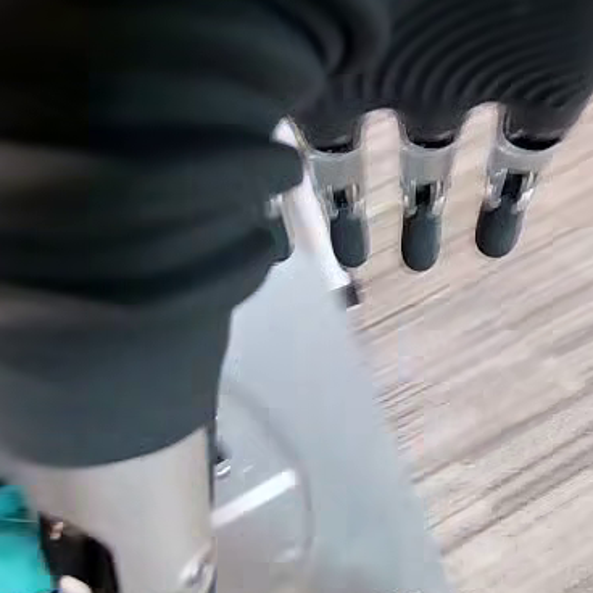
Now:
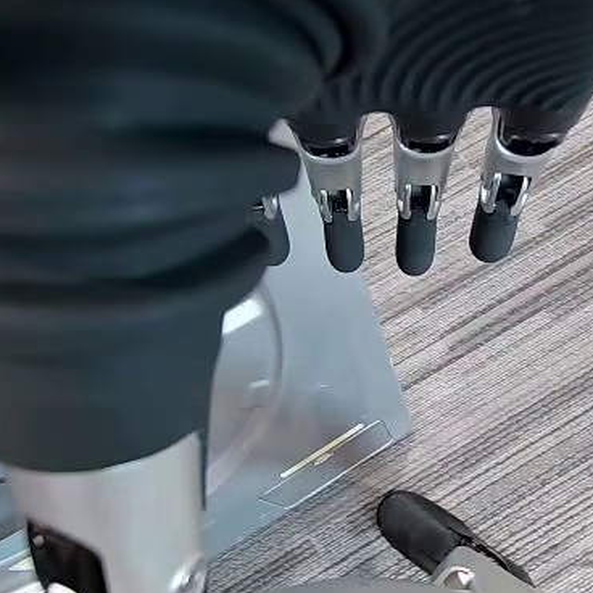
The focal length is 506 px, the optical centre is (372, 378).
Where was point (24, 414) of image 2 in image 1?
on the gripper
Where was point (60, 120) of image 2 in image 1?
on the gripper
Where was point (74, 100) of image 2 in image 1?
on the gripper
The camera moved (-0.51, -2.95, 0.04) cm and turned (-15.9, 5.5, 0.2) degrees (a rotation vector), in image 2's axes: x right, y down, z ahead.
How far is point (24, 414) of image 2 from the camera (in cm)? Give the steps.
Same point in image 1: it moves with the camera, so can't triangulate
Depth ≈ 6.0 cm
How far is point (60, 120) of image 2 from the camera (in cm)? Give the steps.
Same point in image 1: it moves with the camera, so can't triangulate
Depth ≈ 4.4 cm
